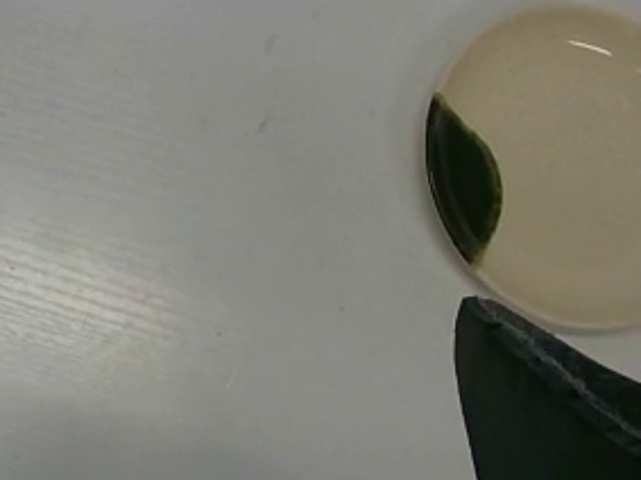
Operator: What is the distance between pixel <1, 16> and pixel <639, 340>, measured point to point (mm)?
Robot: About 318 mm
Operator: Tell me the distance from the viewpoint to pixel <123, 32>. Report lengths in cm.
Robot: About 38.3 cm
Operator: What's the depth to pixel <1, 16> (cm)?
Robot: About 37.1 cm
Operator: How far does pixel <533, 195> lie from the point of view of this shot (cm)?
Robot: About 40.8 cm
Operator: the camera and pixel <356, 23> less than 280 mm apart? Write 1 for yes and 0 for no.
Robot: 0
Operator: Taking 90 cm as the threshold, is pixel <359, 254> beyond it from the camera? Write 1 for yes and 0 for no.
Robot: 0
